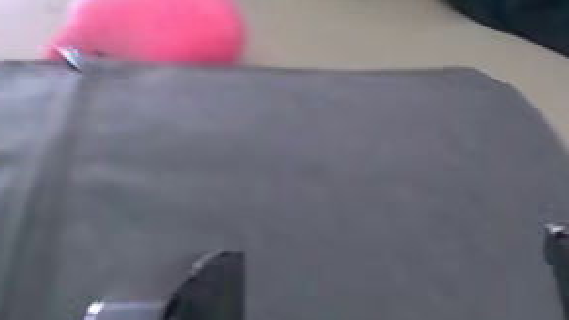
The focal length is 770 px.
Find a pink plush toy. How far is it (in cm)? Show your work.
Pixel: (136, 16)
Endpoints: (66, 14), (243, 20)
Apparent size = √((243 − 66)² + (20 − 14)²) = 177 px
Real size ≈ 8.7 cm
Distance = focal length × real size ÷ apparent size = 770 × 8.7 ÷ 177 = 37.8 cm
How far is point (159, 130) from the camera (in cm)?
29.3
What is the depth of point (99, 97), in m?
0.311
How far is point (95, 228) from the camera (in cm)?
23.9
